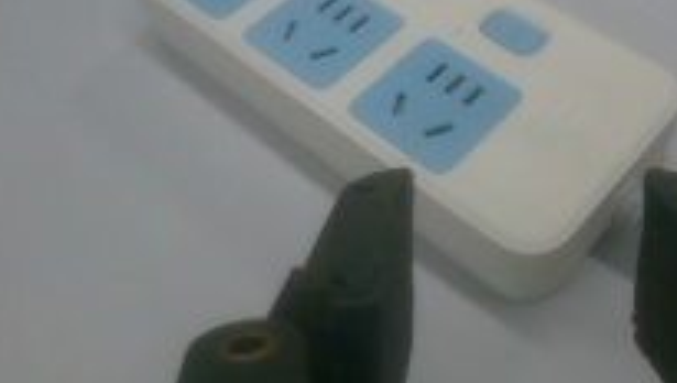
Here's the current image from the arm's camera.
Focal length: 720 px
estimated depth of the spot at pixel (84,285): 21.1 cm
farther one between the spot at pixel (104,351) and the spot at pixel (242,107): the spot at pixel (242,107)
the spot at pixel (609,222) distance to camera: 17.7 cm
